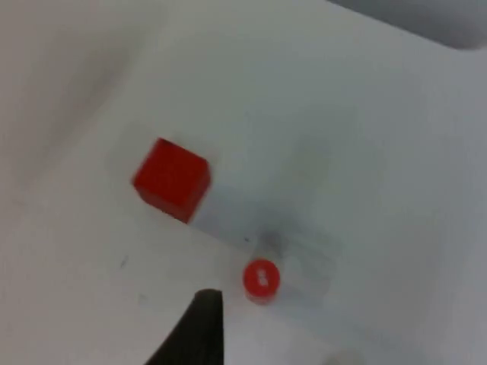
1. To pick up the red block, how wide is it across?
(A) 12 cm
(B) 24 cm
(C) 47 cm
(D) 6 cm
D
